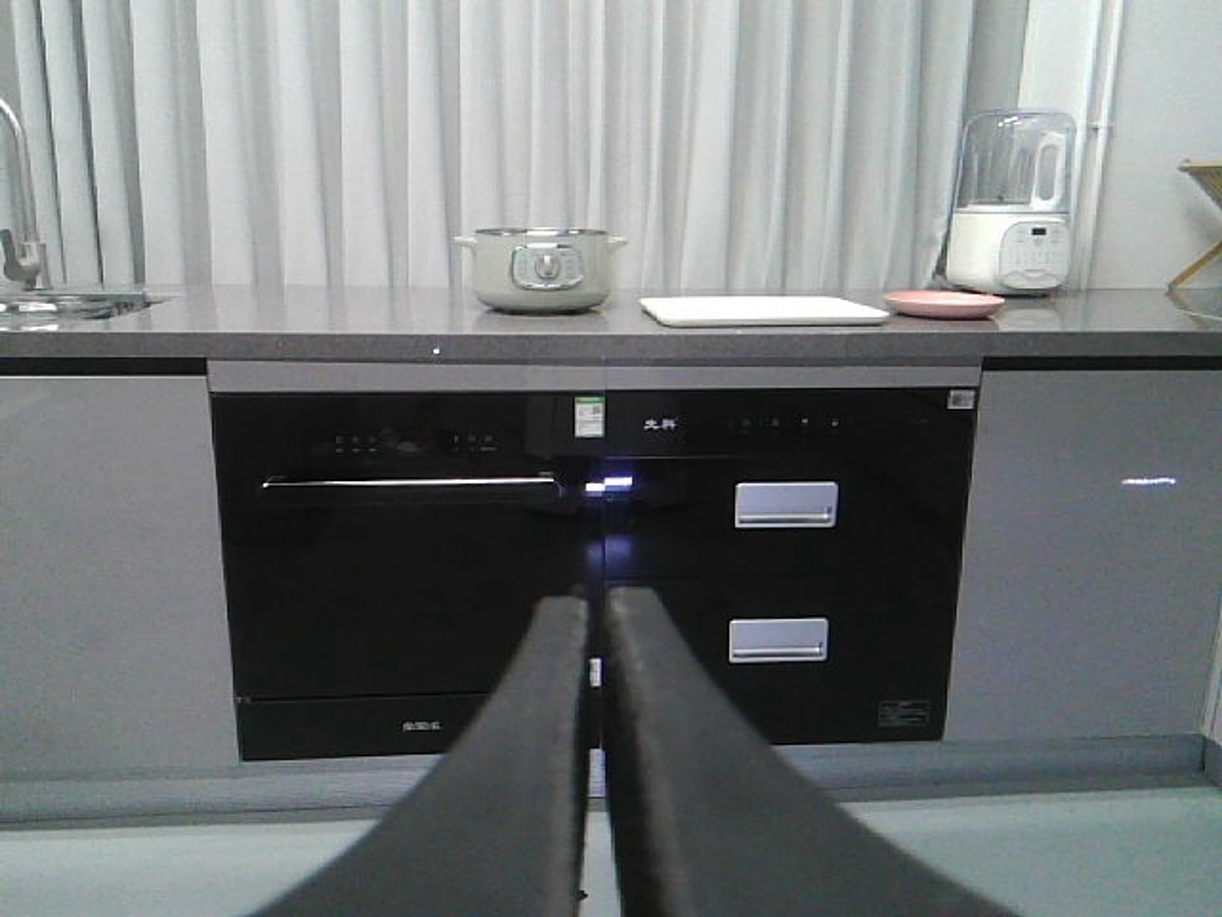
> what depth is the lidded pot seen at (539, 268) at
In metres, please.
Roughly 1.524 m from the viewpoint.
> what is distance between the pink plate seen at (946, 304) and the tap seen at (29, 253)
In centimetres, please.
Approximately 159.5 cm.
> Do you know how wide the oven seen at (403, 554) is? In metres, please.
0.574 m wide.
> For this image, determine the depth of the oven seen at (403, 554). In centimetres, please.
It's roughly 146.0 cm from the lens.
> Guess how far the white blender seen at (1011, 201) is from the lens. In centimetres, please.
Roughly 188.7 cm from the viewpoint.
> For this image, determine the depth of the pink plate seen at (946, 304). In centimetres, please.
154.7 cm or so.
